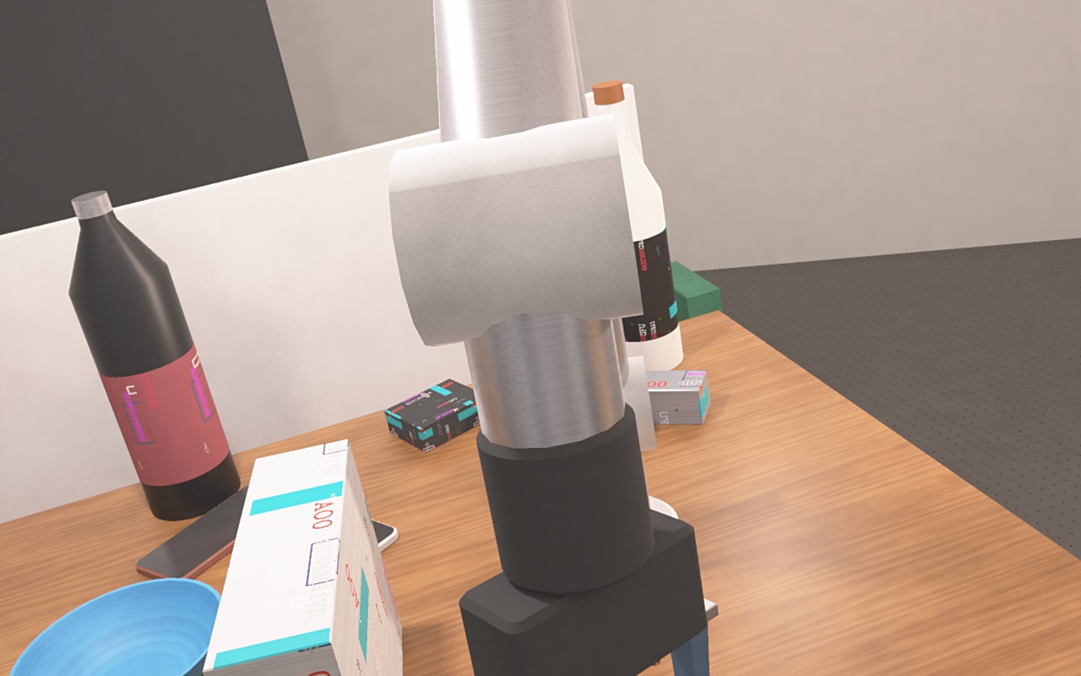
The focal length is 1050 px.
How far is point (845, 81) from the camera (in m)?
2.969
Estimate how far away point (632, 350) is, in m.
1.104
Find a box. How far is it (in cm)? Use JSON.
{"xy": [306, 576], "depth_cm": 58.7}
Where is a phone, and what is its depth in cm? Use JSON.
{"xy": [197, 542], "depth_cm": 94.7}
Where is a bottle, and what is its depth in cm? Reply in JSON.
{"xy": [149, 366], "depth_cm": 94.5}
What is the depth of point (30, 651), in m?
0.787
